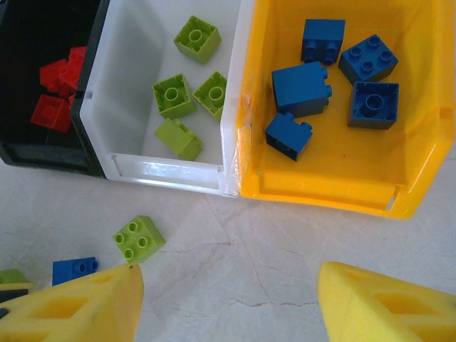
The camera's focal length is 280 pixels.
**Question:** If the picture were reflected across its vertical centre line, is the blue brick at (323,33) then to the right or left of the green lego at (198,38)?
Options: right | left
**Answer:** left

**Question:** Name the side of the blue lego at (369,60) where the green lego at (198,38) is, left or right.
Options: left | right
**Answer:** left

